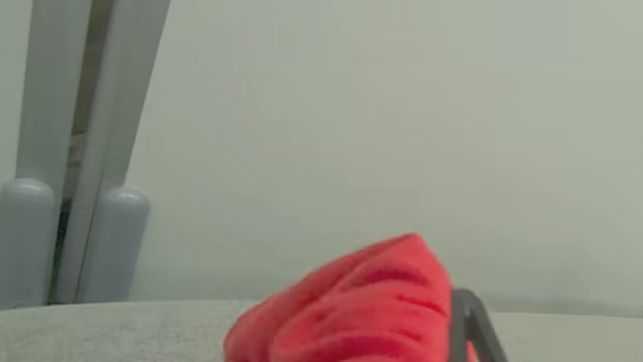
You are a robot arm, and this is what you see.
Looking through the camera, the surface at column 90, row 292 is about 58.7 cm away.
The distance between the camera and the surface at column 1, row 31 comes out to 44.7 cm.
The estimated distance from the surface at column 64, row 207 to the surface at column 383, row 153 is 29.9 cm.
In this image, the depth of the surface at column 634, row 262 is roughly 85.6 cm.
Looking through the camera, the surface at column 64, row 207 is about 54.1 cm away.
